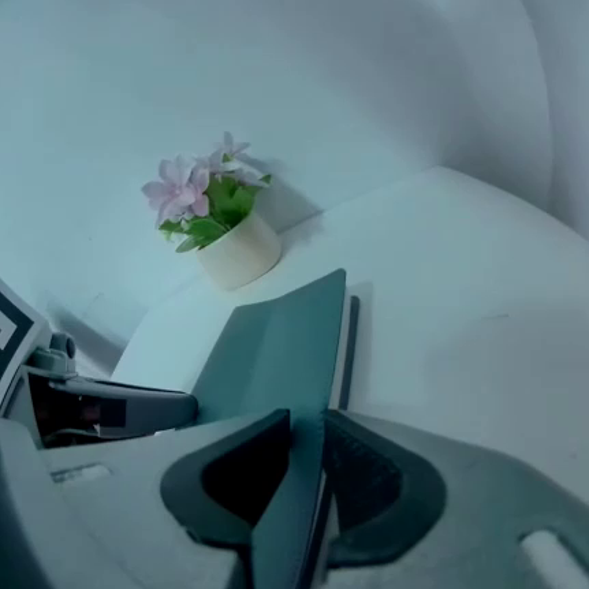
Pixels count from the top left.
Q: Width across the cream flower pot at column 243, row 253, please. In m, please. Digits only.
A: 0.074
Q: What distance separates the cream flower pot at column 243, row 253 from the camera? In m, please. Digits only.
A: 0.275
